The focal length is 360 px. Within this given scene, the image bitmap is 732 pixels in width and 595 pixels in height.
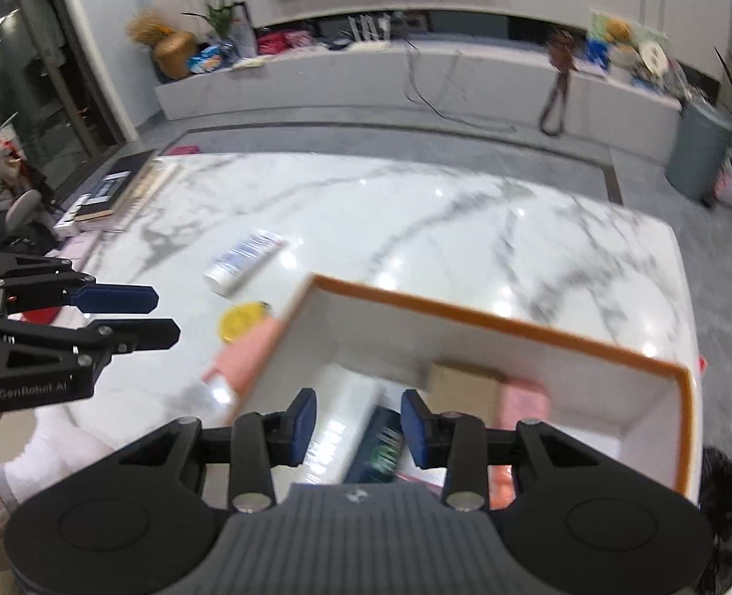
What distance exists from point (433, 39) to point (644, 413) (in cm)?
189.1

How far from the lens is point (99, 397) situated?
373 millimetres

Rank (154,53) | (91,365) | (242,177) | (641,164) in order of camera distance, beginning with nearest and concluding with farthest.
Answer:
(91,365)
(242,177)
(641,164)
(154,53)

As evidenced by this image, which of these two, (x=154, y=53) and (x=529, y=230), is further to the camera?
(x=154, y=53)

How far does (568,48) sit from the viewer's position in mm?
1103

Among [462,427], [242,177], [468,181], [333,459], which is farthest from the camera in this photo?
[242,177]

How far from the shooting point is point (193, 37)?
5.920ft

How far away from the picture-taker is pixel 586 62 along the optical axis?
1184 millimetres

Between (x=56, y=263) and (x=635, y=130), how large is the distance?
187.8cm

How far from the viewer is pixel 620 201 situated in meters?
1.070

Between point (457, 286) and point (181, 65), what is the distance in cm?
253.9

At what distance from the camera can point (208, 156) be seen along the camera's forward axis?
28.54 inches

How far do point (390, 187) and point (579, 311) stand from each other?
32.5cm

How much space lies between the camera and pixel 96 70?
1.685 m

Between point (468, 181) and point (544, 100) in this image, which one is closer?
point (468, 181)

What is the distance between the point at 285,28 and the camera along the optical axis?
1.727m

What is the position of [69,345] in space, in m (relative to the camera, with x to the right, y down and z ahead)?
(-0.136, 0.021, 0.125)

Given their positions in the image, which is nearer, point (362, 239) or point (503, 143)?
point (362, 239)

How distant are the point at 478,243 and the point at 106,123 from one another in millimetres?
3019

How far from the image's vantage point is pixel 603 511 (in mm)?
46

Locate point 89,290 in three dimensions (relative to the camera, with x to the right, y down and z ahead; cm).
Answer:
(-17.0, -0.6, 17.7)

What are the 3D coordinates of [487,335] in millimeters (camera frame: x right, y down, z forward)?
(88, 27, 253)

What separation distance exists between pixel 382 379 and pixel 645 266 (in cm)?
38.5
